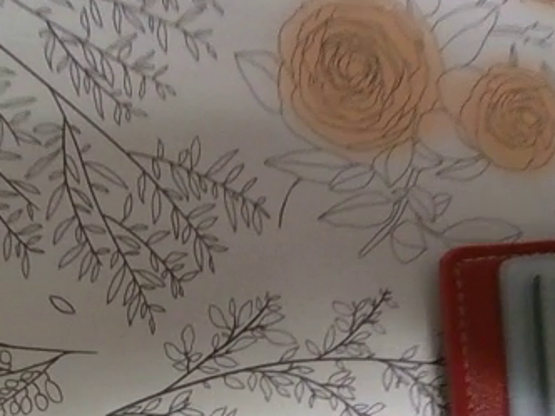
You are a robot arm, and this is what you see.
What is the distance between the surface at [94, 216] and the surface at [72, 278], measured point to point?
1.4 centimetres
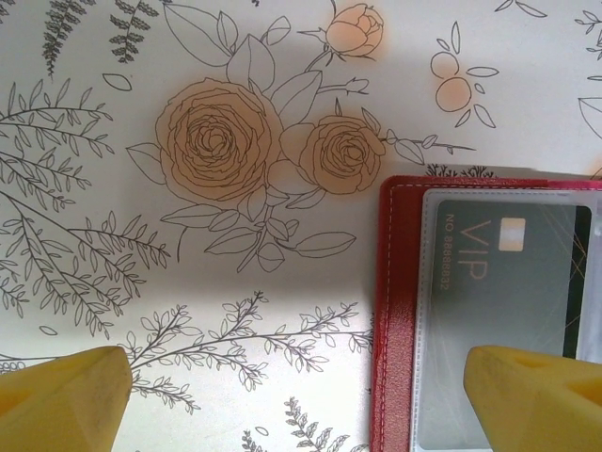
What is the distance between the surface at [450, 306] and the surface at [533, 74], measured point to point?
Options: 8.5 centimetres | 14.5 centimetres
8.5 centimetres
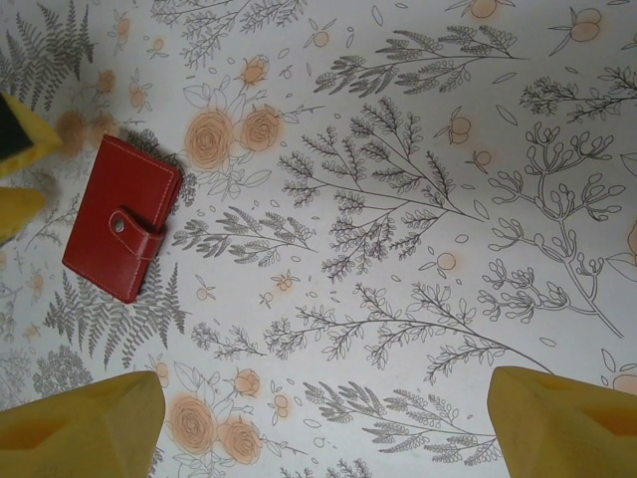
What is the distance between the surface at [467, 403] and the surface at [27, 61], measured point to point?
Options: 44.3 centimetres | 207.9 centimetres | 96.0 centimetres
44.3 centimetres
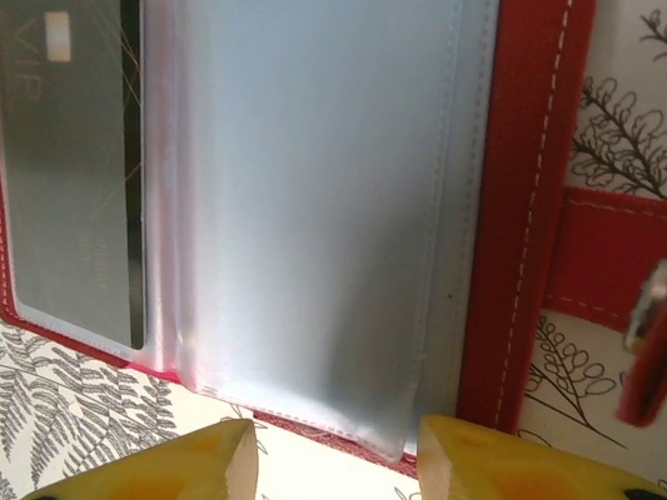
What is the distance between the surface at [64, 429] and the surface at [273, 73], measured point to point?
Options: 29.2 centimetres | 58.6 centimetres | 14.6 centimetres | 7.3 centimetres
14.6 centimetres
